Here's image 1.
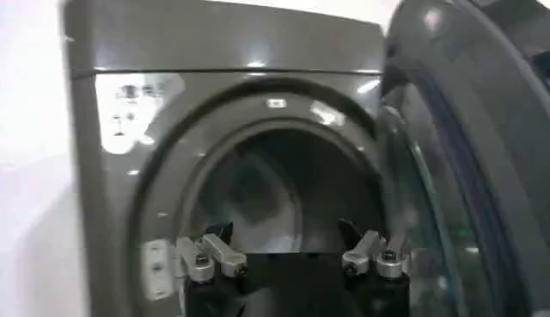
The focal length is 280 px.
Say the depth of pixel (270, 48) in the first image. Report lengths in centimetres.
53.8 centimeters.

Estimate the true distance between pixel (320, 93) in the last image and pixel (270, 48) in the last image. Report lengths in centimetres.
12.9 centimeters.

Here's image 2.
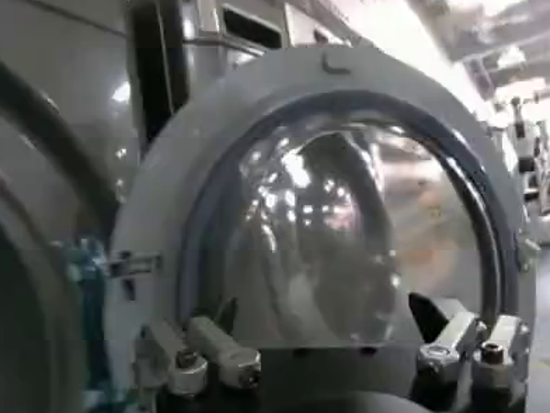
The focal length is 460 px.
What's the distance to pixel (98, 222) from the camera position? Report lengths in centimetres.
45.2 centimeters.

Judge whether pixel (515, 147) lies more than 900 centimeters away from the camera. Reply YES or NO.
NO.

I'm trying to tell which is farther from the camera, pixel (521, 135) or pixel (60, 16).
Pixel (521, 135).

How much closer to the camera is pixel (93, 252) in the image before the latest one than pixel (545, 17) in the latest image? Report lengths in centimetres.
552.3 centimeters.

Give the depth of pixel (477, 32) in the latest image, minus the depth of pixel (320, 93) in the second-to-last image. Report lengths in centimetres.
573.2 centimeters.

